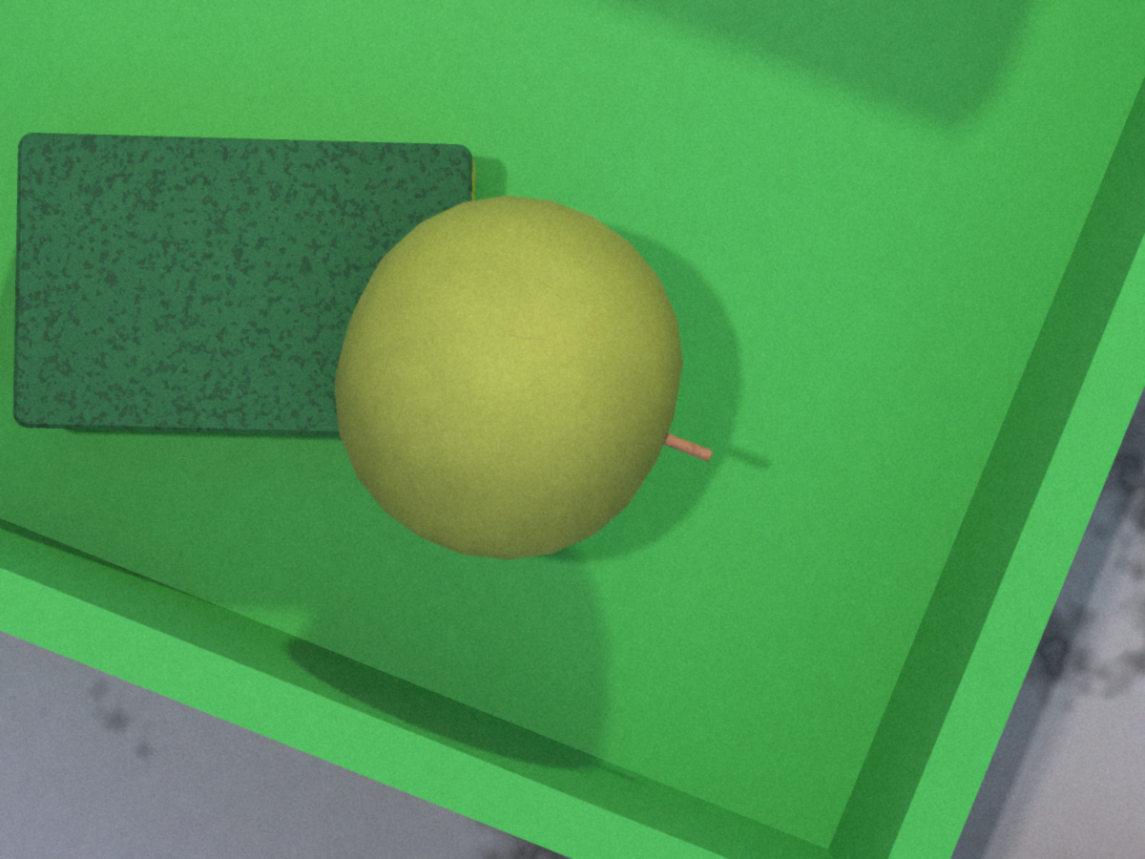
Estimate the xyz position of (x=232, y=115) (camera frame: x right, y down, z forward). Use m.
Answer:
(-0.079, -0.073, 0.651)

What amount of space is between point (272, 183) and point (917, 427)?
16.3cm

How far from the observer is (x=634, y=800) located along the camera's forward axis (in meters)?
0.616

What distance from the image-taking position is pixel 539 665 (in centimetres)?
65.7

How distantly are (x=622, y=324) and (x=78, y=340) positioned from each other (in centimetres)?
13.4

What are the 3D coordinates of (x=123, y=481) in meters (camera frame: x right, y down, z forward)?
(-0.105, 0.012, 0.654)

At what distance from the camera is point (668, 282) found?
25.77 inches

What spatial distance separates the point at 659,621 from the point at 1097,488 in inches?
4.70

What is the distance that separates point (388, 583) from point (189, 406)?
0.072 metres

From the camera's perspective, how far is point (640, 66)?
0.653m

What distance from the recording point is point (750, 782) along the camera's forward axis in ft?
2.163

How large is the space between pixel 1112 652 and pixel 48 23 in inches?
11.45

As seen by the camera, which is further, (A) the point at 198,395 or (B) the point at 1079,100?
(B) the point at 1079,100

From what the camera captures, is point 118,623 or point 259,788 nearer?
point 118,623

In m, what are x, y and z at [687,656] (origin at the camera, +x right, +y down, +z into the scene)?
(0.027, 0.053, 0.658)

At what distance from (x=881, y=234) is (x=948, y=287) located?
0.067ft

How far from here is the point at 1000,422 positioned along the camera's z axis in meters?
0.657

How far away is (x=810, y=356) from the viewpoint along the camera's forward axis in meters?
0.656

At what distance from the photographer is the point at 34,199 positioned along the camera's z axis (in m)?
0.612

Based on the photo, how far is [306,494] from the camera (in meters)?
0.655
